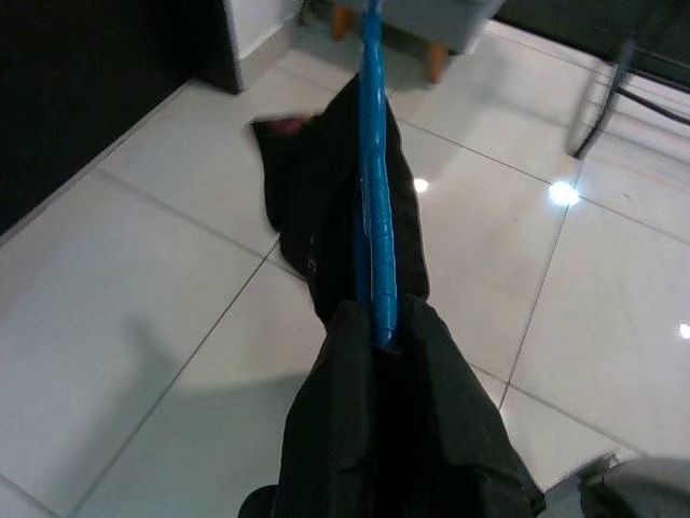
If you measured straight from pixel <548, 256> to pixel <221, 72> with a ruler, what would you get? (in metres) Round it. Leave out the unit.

0.87

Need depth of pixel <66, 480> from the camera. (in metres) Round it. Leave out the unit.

0.64

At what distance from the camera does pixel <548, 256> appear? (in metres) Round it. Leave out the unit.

0.96

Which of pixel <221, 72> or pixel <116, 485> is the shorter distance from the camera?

pixel <116, 485>

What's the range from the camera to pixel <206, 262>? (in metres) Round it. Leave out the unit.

0.85

